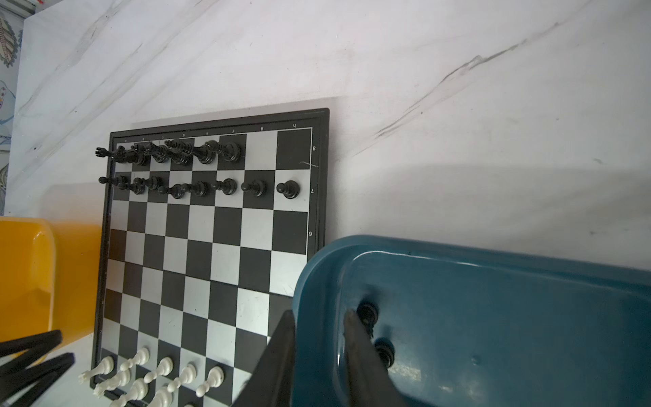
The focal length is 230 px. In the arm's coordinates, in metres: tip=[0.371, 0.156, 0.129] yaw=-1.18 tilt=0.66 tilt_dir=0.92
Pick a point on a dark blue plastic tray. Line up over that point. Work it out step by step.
Dark blue plastic tray: pixel (528, 335)
Going straight down, the gripper lands at: (361, 266)
Error right in the picture ~ 0.114 m
Error up in the picture ~ -0.036 m
Picture right, in the arm's axes = (cos(yaw), sin(yaw)) = (cos(-1.18), sin(-1.18)) = (0.381, -0.925)
Picture up, in the arm's axes = (-sin(yaw), cos(yaw)) = (0.925, 0.381)
Move = error right * picture right + error up * picture up = 0.114 * (0.381, -0.925) + (-0.036) * (0.925, 0.381) = (0.010, -0.119) m
New position = tip + move = (0.371, 0.156) + (0.010, -0.119) = (0.381, 0.037) m
Length of the move = sqrt(0.010**2 + (-0.119)**2) = 0.119 m
Lined up already (within 0.02 m)? 0.119 >= 0.02, so no
